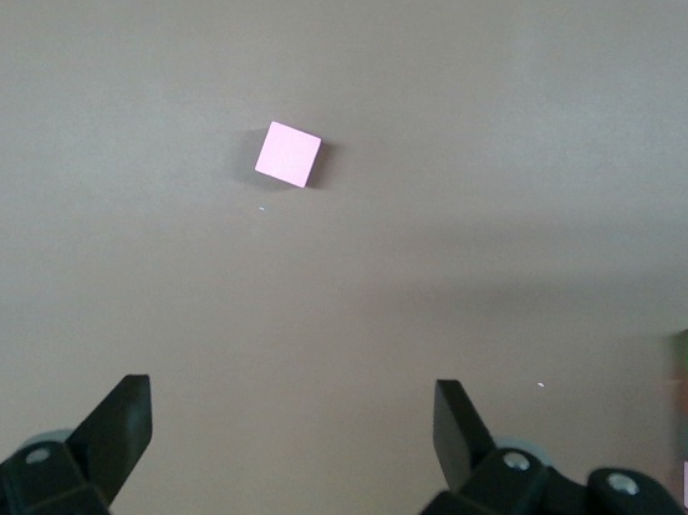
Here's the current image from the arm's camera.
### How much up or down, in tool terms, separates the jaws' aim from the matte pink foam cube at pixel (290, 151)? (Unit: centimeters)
Up by 10.8 cm.

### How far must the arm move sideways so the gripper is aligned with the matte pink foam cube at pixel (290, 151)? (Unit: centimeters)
Left by 2.8 cm.

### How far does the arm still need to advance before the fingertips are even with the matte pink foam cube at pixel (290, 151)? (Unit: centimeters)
39.9 cm.

